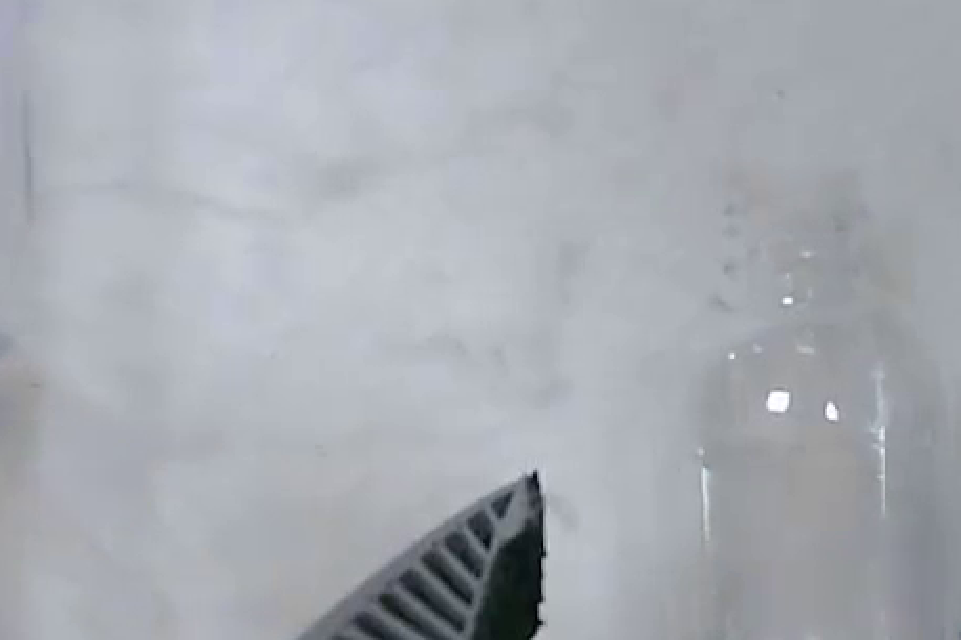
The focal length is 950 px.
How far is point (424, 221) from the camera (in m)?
0.14
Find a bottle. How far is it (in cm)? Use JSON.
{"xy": [819, 441], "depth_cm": 15.6}
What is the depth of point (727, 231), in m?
0.14
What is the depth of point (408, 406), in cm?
15.6
